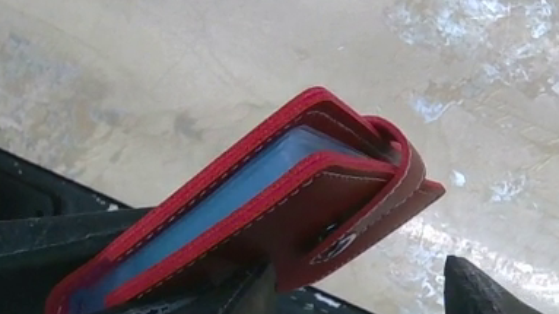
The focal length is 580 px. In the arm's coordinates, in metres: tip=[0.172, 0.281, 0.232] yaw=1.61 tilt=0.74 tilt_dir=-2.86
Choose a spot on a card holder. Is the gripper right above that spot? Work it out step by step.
Card holder: at (324, 178)
Where the gripper would land: (371, 250)
Error right in the image ≈ 0.002 m
Error up in the image ≈ 0.028 m
Image right, in the arm's axes = (cos(yaw), sin(yaw)) = (cos(1.61), sin(1.61)) = (-0.039, 0.999)
Image up, in the arm's axes = (-sin(yaw), cos(yaw)) = (-0.999, -0.039)
Move = error right × image right + error up × image up = 0.002 × (-0.039, 0.999) + 0.028 × (-0.999, -0.039) = (-0.028, 0.001) m
Goal = tip + move = (0.172, 0.281) + (-0.028, 0.001) = (0.144, 0.282) m
Length of the move = √((-0.028)² + 0.001²) = 0.028 m
Lined up (within 0.02 m)? 0.028 ≥ 0.02, so no
